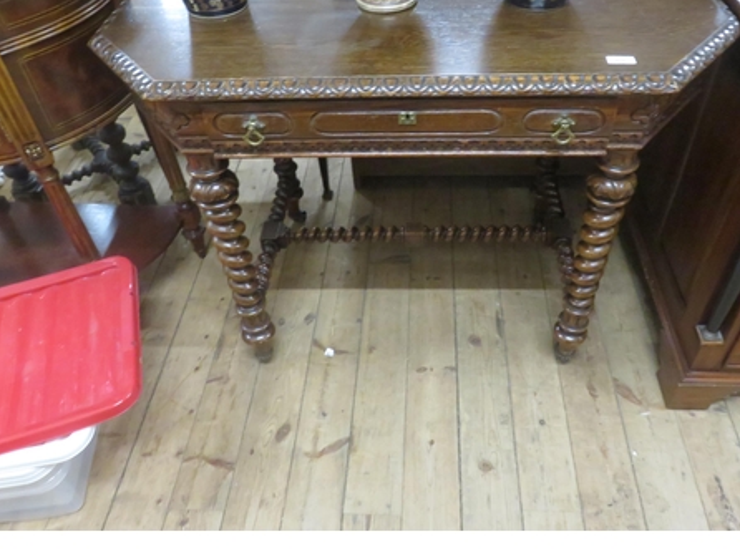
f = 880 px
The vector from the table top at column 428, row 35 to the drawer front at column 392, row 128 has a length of 0.5 ft.
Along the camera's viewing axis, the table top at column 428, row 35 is 4.7 ft out.
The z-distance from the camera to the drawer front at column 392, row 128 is 4.7 ft.
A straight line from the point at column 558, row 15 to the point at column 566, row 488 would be 2.9 ft long.
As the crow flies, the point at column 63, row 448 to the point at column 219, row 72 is 2.5 ft.
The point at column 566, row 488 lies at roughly 5.5 ft from the camera.
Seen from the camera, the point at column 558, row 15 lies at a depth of 4.8 ft.
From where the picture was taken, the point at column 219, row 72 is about 4.5 ft away.
